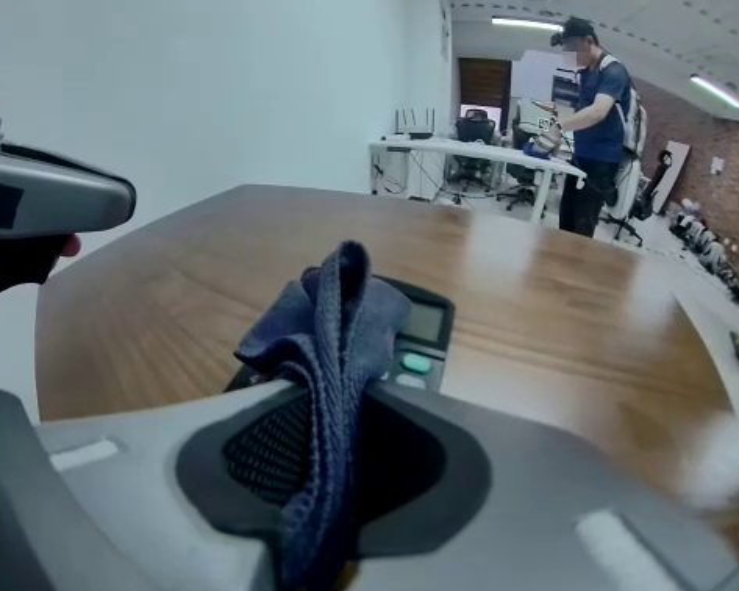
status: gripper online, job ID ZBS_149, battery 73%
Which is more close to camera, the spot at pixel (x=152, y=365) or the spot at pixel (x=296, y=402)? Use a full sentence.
The spot at pixel (x=152, y=365) and the spot at pixel (x=296, y=402) differ in depth, and the closer of them is the spot at pixel (x=296, y=402).
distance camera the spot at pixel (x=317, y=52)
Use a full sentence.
Along the camera's viewing axis, the spot at pixel (x=317, y=52) is 73.0 cm out.
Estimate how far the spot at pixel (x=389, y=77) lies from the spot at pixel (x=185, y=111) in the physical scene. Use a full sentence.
The distance of the spot at pixel (x=185, y=111) from the spot at pixel (x=389, y=77) is about 159.1 cm.
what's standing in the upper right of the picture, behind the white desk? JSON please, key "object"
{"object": "person"}
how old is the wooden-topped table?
The photo can't show how old the table is.
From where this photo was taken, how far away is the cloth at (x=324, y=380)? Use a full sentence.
The camera is separated from the cloth at (x=324, y=380) by 9.7 cm.
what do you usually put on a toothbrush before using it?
toothpaste
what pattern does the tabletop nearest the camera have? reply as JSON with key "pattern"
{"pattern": "wood grain"}
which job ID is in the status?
The job ID is ZBS_149.
